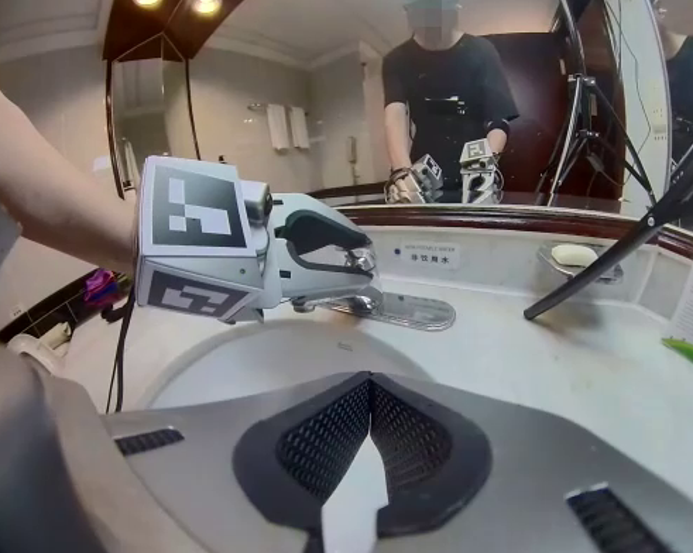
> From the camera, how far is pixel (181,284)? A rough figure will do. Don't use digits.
Ten centimetres.
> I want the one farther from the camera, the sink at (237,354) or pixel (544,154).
Pixel (544,154).
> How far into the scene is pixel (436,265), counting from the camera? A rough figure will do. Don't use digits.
Thirty-three centimetres.
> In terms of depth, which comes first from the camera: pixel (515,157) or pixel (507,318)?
Pixel (507,318).
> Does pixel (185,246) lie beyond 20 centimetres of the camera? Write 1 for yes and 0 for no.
0
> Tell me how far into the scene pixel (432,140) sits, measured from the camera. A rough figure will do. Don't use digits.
Seventy-six centimetres.
